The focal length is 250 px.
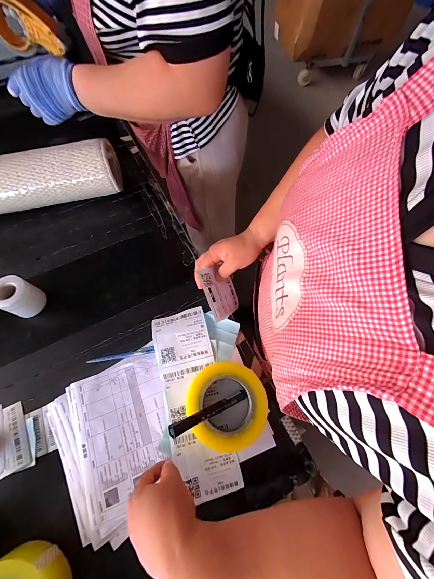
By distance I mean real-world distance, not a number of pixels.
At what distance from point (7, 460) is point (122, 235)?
1.445ft

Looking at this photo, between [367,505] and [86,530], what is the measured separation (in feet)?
1.239

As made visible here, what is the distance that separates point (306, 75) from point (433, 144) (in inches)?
100.99

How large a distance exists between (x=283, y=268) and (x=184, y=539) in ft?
0.993

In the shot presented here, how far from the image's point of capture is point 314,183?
26.6cm

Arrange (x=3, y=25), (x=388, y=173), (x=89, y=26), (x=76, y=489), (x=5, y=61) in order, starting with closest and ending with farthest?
(x=388, y=173) < (x=76, y=489) < (x=89, y=26) < (x=3, y=25) < (x=5, y=61)

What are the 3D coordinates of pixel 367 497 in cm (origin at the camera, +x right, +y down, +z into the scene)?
(17.3, 24.0, 28.3)

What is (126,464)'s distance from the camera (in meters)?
0.381

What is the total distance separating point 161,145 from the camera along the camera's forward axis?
0.650 meters

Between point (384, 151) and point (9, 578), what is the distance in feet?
2.069

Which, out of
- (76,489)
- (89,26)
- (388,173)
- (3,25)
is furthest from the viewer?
(3,25)

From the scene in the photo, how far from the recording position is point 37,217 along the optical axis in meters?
0.569

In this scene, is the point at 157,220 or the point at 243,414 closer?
the point at 243,414

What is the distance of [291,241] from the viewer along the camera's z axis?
0.921 feet

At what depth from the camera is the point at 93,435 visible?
1.291 ft

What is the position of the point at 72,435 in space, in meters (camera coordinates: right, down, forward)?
(-0.231, 0.235, 0.395)

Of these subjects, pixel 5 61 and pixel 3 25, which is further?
pixel 5 61

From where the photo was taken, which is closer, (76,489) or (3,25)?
(76,489)

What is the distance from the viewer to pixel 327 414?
214 mm

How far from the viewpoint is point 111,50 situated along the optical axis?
45.6 cm

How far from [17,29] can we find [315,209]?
861mm

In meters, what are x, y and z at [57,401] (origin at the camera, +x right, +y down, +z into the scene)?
(-0.270, 0.190, 0.416)

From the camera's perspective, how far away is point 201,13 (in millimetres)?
330
